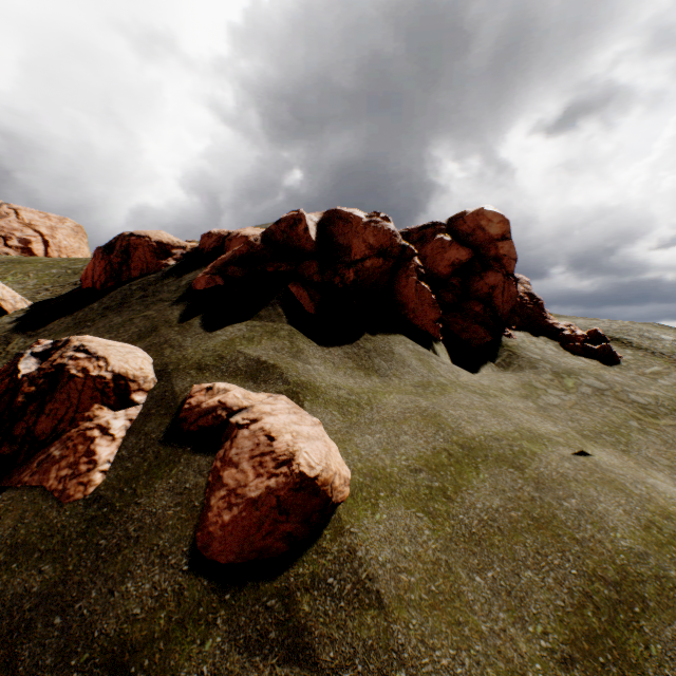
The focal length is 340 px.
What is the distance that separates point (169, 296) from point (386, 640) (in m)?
14.8

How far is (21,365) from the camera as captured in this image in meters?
9.51

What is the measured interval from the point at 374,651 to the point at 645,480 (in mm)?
8960

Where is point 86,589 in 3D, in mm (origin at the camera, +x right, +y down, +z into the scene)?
(-4053, 4053, 5438)

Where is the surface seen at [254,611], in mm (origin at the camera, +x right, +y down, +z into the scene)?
(-1212, 3941, 4879)

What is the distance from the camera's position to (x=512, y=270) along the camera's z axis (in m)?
22.4

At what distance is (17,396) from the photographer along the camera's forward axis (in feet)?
28.5

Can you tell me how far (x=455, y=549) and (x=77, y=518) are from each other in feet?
23.8

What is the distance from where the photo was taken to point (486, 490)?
24.2ft

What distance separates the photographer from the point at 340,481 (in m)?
6.32

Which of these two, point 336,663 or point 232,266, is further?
point 232,266

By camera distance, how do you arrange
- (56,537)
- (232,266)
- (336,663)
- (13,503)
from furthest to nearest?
(232,266)
(13,503)
(56,537)
(336,663)

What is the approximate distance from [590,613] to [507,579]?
4.39 feet

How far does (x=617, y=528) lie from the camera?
23.1 feet

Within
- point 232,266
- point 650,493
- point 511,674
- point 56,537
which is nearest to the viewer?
point 511,674

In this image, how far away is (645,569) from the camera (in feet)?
20.8

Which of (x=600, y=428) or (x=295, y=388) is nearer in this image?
(x=295, y=388)

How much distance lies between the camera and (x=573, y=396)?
15070 mm

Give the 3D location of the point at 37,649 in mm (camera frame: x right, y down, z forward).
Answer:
(-4376, 4530, 4922)

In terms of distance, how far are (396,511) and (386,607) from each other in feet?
5.33

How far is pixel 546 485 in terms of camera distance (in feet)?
25.4

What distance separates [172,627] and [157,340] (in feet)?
29.0
